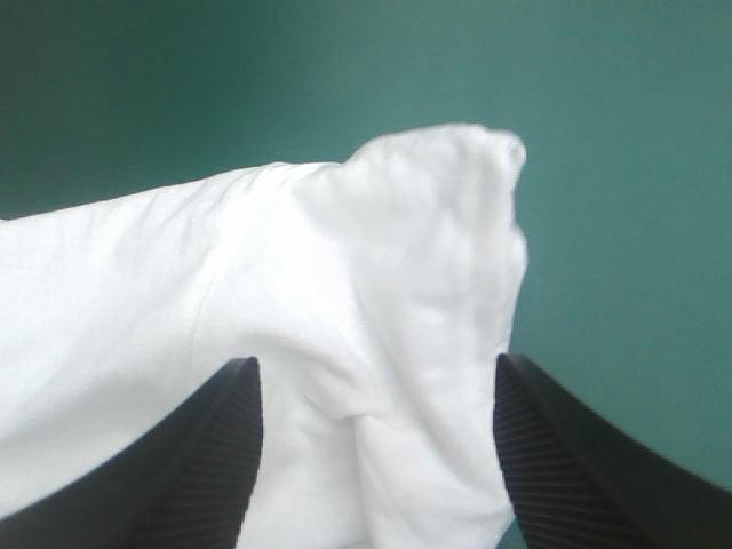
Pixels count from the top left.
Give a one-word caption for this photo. Fabric
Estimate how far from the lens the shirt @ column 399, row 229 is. 201 millimeters
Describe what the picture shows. A piece of creased white cloth lies on a plain green surface, with two dark gripper fingers reaching in from the bottom of the view.
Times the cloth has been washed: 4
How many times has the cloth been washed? 4 times
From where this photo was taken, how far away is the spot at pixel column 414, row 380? 189 millimeters
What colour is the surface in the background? The surface is dark green.
